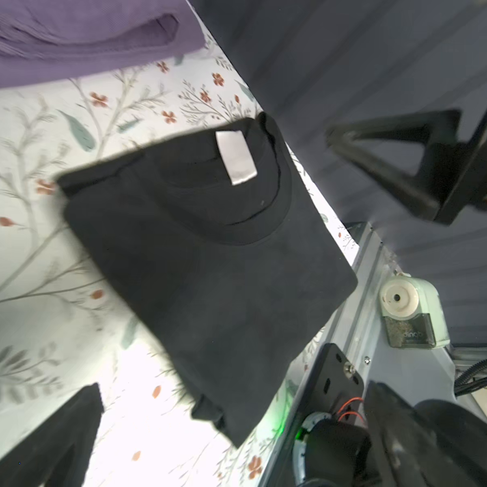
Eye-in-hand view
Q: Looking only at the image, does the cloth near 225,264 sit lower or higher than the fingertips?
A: Higher
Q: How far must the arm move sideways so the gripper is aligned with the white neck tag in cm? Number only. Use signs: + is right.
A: 0.4
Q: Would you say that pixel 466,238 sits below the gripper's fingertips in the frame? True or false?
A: False
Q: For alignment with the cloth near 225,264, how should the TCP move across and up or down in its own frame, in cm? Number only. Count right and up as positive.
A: [-0.3, -2.7]
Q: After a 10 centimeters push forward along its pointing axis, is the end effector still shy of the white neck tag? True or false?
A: True
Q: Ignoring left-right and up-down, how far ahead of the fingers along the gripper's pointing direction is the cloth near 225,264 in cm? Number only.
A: 13.2
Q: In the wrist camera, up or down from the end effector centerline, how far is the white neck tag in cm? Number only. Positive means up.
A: 4.8
